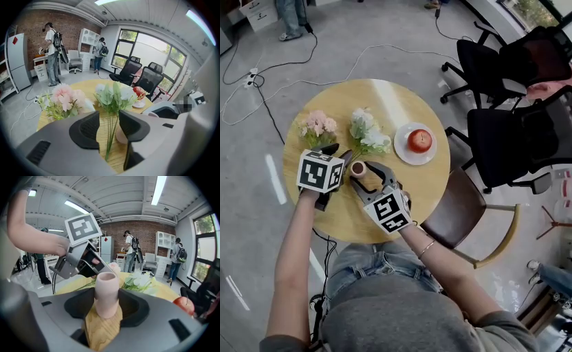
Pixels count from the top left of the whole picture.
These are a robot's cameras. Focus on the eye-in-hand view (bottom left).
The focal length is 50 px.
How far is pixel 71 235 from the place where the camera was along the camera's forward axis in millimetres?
84

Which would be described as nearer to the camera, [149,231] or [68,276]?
[68,276]

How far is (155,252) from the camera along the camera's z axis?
180.6 centimetres

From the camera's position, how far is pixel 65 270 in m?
0.110

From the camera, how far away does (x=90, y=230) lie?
0.326 feet

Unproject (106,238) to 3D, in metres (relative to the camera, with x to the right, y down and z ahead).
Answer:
(-0.068, -1.158, 2.218)

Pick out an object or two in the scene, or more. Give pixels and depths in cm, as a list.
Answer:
- vase (106, 294): 8.6 cm

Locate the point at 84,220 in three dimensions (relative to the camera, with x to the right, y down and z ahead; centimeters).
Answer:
(-5.2, -9.7, 9.1)

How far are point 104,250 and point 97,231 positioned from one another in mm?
2354

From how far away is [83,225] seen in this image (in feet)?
0.300

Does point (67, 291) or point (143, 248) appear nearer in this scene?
point (67, 291)

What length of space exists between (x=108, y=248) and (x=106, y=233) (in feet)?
3.740

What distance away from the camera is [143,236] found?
2.020 m

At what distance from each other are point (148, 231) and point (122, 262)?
1.991 meters

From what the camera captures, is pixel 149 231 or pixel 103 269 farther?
pixel 149 231

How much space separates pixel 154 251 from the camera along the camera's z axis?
1955mm

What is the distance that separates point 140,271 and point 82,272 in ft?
7.833

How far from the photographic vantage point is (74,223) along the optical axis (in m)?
0.083
